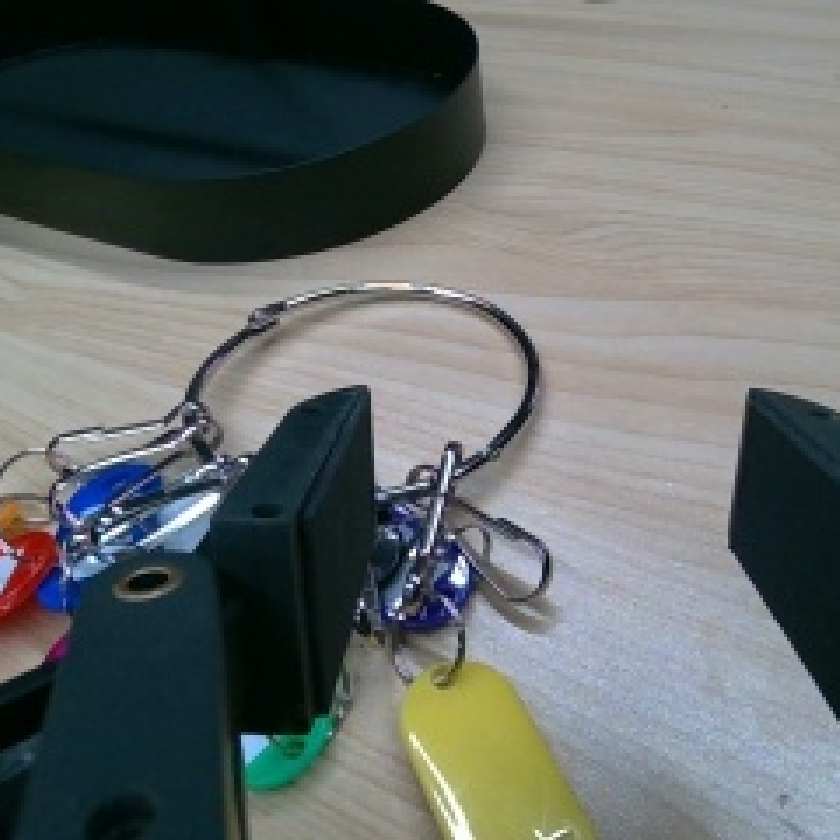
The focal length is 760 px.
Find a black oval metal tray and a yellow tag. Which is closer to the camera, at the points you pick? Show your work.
Black oval metal tray: pixel (201, 131), depth: about 31.2 cm
Yellow tag: pixel (495, 785), depth: about 12.1 cm
Compare the depths: 12.1 < 31.2
Answer: yellow tag
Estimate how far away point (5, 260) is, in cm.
25.8
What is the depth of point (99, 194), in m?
0.240
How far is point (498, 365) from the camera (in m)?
0.200
